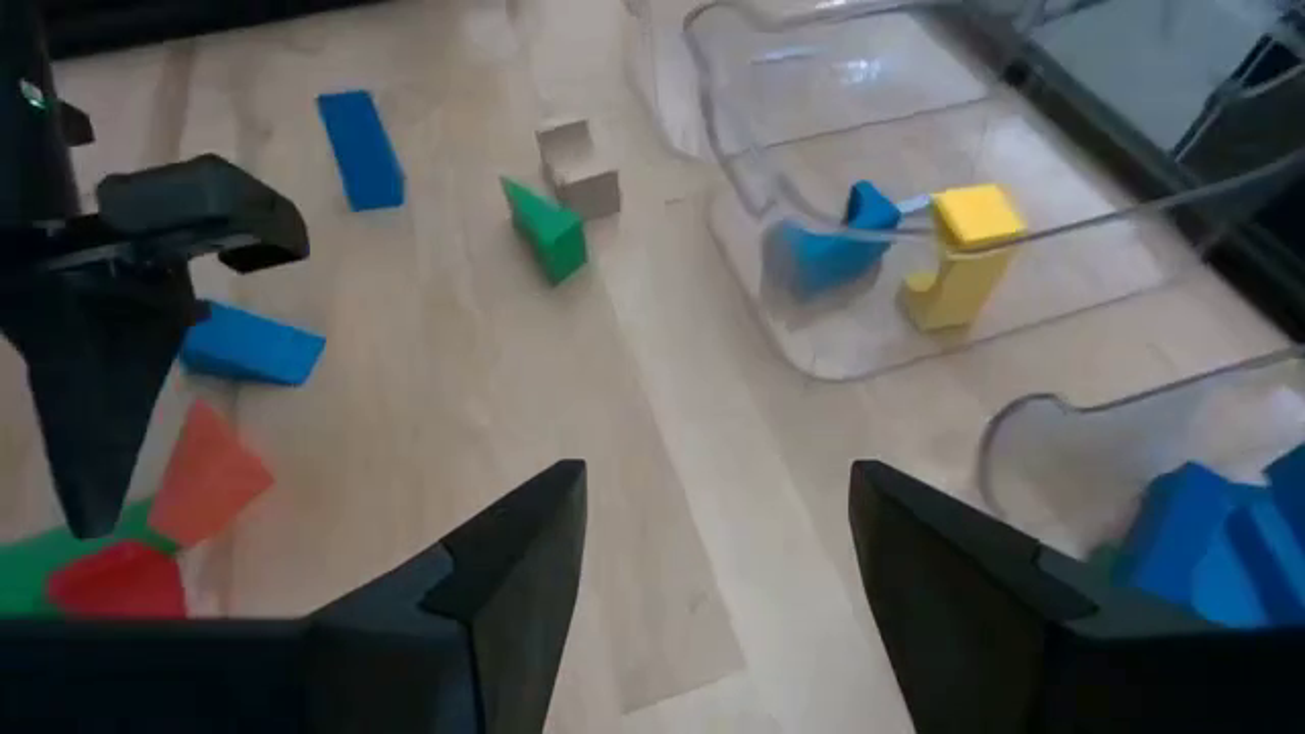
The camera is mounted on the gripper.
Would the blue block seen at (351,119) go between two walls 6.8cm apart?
Yes.
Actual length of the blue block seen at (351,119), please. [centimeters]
6.3cm.
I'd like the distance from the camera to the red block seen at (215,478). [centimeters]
26.5cm.
